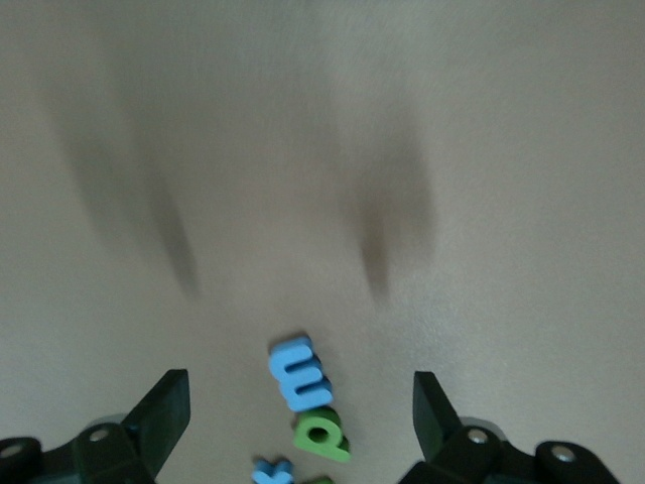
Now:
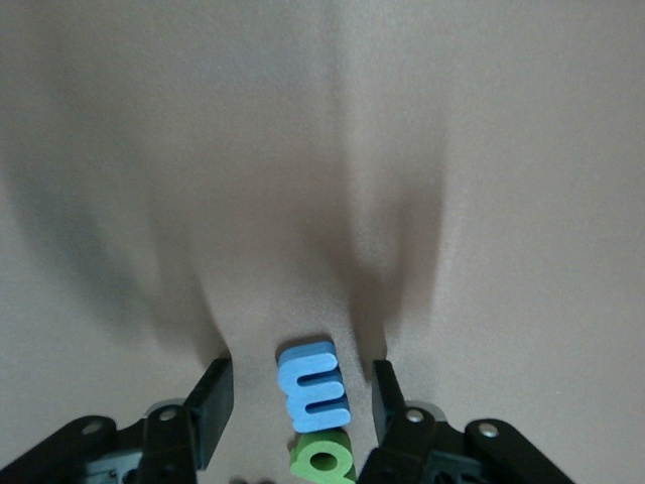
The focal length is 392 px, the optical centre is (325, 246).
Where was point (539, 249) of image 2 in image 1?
[454, 247]
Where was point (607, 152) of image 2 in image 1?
[486, 167]
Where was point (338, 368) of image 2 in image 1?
[316, 357]
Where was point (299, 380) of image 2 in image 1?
[287, 368]
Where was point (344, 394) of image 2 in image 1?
[323, 377]
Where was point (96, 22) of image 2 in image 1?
[118, 142]
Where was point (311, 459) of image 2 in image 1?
[308, 433]
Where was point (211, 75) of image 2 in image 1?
[191, 161]
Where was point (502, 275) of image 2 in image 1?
[429, 271]
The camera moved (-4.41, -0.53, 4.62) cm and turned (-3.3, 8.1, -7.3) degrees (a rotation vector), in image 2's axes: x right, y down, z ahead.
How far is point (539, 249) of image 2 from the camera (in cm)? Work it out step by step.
Match in image 1: (454, 247)
Lens distortion: small
Corrected for the turn = (454, 247) rotated by (3.3, -8.1, 7.3) degrees = (395, 237)
Parallax in x = 395 - 539 = -144 px
Pixels from centre = 395 - 325 = 70 px
Depth = (focal length * move right - pixels from centre * move ahead) / parallax = (392 * (-4.41) - 70 * 4.62) / (-144) = (-1728.72 - 323.4) / (-144) = -2052.12 / (-144) = 14.3 cm
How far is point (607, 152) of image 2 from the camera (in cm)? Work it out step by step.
Match in image 1: (486, 167)
Lens distortion: small
Corrected for the turn = (486, 167) rotated by (3.3, -8.1, 7.3) degrees = (436, 165)
Parallax in x = 436 - 607 = -171 px
Pixels from centre = 436 - 325 = 111 px
Depth = (focal length * move right - pixels from centre * move ahead) / parallax = (392 * (-4.41) - 111 * 4.62) / (-171) = (-1728.72 - 512.82) / (-171) = -2241.54 / (-171) = 13.1 cm
